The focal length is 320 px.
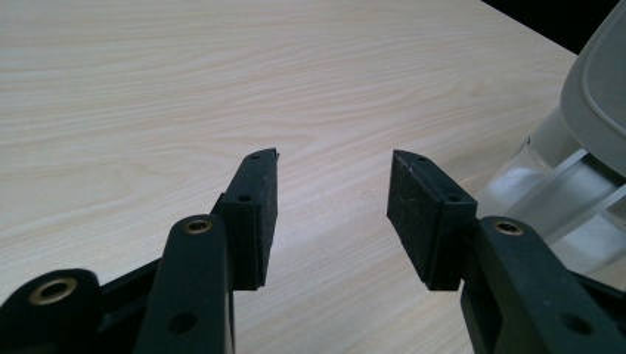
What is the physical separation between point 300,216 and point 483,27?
48.6 centimetres

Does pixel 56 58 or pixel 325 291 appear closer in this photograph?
pixel 325 291

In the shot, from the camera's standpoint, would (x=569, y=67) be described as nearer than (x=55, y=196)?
No

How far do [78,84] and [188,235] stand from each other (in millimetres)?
220

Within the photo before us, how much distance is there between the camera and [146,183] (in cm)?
18.3

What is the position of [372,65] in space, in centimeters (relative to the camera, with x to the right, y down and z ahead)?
(6.4, -11.6, 33.4)

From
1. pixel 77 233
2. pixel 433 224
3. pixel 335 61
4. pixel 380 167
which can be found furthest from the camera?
pixel 335 61

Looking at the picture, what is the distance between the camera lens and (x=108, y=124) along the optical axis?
0.675 feet

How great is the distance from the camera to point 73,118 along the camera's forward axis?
20.3 cm

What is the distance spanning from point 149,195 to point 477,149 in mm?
254

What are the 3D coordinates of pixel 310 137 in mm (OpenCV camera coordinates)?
(0, -29, 238)

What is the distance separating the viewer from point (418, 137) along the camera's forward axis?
0.875 feet

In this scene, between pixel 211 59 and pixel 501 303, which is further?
pixel 211 59

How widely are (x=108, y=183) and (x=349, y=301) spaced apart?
0.146m

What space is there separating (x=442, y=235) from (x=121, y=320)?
7.3 centimetres

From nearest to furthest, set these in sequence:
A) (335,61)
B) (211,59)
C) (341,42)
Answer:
(211,59)
(335,61)
(341,42)

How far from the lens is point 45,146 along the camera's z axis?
0.185 meters

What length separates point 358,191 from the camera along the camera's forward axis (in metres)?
0.213

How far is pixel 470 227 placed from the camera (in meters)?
0.078

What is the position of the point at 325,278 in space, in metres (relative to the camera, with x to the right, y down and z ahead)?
(0.007, 0.053, 0.168)

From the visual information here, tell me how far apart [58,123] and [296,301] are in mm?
183

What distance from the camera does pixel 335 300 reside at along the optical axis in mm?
161

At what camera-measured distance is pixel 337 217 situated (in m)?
0.195
